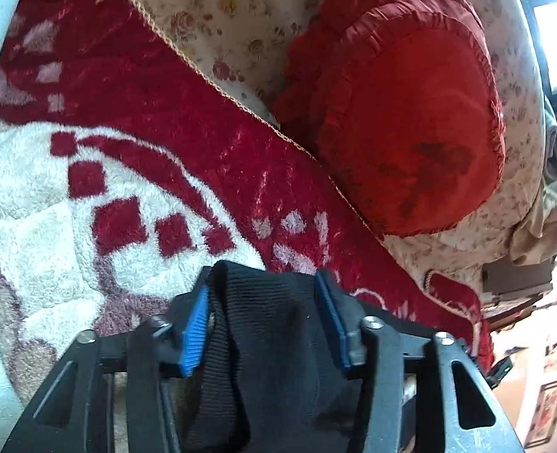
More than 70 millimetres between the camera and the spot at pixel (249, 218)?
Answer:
Yep.
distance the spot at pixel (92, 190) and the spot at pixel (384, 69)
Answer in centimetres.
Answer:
About 23.9 centimetres.
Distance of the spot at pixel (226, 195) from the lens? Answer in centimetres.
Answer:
About 16.1 centimetres.
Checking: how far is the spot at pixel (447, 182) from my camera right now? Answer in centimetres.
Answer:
About 27.1 centimetres.
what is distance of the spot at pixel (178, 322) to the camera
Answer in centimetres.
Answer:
About 7.7 centimetres.
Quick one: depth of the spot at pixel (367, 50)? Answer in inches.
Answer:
About 6.7 inches.
